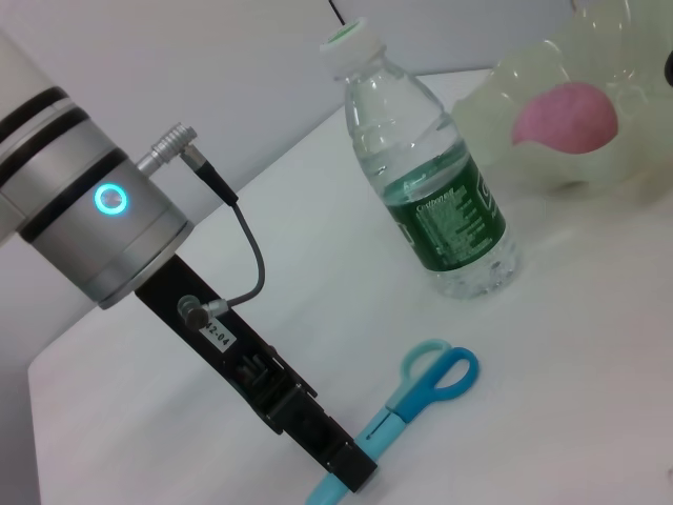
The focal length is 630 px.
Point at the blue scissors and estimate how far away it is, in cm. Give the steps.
Location: (421, 390)
Edge pixels: (367, 425), (465, 350)
Apparent span = √((465 − 367)² + (425 − 350)²) = 123 px
Real span ≈ 7.1 cm
Distance = focal length × real span / apparent span = 630 × 7.1 / 123 = 36.4 cm
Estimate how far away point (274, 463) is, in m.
0.389
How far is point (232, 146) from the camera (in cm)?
88.0
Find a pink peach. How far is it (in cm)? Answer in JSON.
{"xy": [563, 114], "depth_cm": 41.8}
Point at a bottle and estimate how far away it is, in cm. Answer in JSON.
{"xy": [442, 201], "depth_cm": 36.4}
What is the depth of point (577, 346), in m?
0.329
